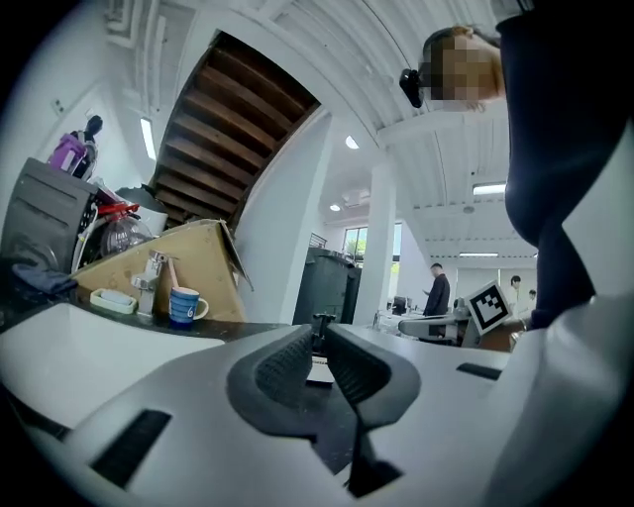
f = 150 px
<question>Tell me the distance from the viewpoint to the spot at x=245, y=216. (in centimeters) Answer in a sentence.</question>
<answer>The depth of the spot at x=245, y=216 is 200.5 centimeters.</answer>
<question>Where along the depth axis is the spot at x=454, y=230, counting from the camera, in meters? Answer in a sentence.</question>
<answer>The range from the camera to the spot at x=454, y=230 is 2.964 meters.</answer>
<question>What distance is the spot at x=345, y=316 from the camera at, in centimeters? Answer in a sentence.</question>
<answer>From the lens, the spot at x=345, y=316 is about 156.0 centimeters away.</answer>
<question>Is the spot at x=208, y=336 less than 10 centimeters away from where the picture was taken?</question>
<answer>no</answer>
